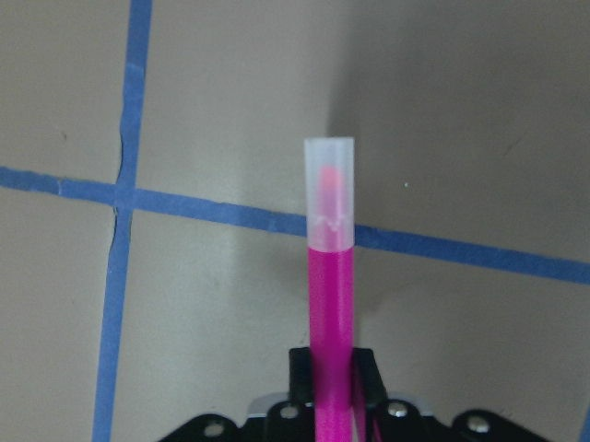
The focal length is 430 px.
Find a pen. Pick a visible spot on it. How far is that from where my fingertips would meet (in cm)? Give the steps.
Where the fingertips would meet: pixel (330, 375), depth ≈ 16.0 cm
Pen: pixel (328, 156), depth ≈ 14.6 cm
Forward = object depth − fingertip depth = 14.6 − 16.0 = -1.4 cm
Right of the fingertips ≈ -0.2 cm
Down from the fingertips ≈ -8.0 cm
Straight-line distance = √(forward² + right² + down²) = √((-1.4)² + (-0.2)² + (-8.0)²) = 8.1 cm
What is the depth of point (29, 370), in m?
0.219
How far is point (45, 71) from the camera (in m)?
0.194
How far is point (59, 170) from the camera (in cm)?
20.1
